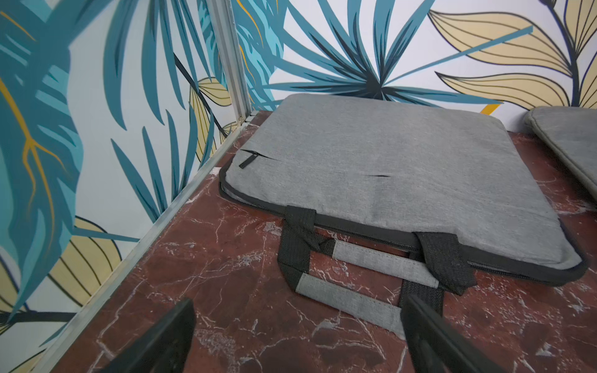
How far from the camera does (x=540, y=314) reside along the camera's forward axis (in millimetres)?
189

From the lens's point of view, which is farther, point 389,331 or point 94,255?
point 94,255

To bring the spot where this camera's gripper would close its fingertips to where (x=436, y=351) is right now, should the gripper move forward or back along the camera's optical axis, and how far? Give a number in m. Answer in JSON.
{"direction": "back", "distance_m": 0.023}

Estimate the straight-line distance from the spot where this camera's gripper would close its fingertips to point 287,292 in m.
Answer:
0.13

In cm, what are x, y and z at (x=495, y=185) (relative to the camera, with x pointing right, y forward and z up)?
(24.0, 25.4, 0.1)

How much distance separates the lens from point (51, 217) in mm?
218

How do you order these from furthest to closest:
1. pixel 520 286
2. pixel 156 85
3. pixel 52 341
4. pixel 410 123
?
pixel 410 123 > pixel 156 85 > pixel 52 341 > pixel 520 286

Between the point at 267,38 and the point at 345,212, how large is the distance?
1.253ft

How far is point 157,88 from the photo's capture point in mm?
317

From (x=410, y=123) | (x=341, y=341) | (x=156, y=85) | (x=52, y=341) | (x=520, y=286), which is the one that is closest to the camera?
(x=341, y=341)

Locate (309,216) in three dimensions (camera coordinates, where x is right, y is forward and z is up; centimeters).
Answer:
(1.3, 23.9, -3.2)

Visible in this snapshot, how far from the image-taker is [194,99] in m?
0.39

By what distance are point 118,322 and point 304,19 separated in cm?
49.5

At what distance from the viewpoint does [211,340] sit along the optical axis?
18.7 centimetres

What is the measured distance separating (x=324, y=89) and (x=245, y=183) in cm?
29.6

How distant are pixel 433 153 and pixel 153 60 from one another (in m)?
0.42

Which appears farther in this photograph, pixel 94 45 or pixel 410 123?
pixel 410 123

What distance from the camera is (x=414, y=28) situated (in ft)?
1.18

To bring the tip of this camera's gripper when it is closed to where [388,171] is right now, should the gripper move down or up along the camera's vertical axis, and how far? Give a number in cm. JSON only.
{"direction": "up", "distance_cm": 6.7}

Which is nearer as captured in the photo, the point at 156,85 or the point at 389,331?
the point at 389,331

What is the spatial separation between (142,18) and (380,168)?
37.1cm

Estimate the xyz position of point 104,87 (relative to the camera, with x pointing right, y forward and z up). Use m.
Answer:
(-0.231, 0.250, 0.110)

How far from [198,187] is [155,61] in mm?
184

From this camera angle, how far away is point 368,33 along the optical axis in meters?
0.38

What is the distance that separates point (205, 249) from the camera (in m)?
0.25

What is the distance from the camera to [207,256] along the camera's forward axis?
0.24 metres

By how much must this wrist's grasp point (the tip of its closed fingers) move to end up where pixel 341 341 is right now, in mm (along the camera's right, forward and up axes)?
(38, 88, -77)
